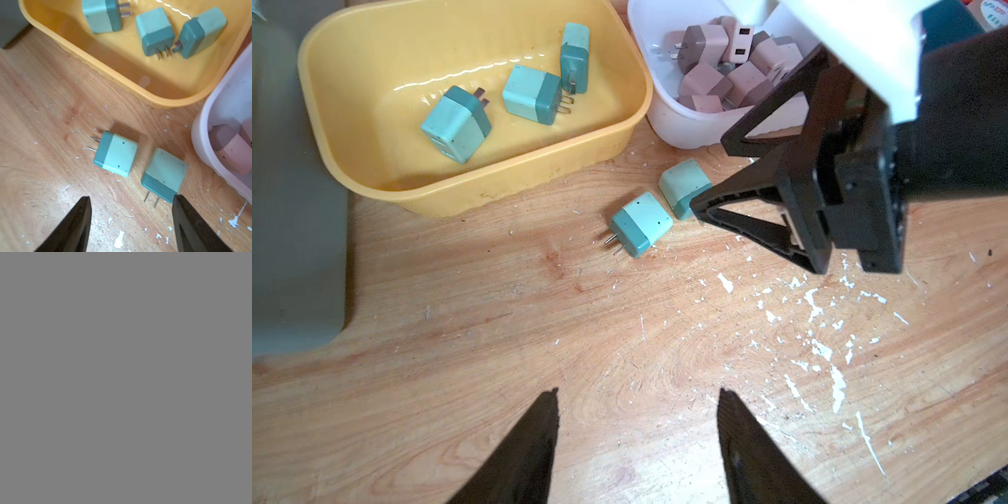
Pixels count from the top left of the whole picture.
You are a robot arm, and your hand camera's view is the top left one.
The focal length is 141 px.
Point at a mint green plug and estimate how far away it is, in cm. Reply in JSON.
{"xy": [116, 153], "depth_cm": 16.7}
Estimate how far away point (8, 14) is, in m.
0.201
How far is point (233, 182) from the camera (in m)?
0.117
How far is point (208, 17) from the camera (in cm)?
16.5
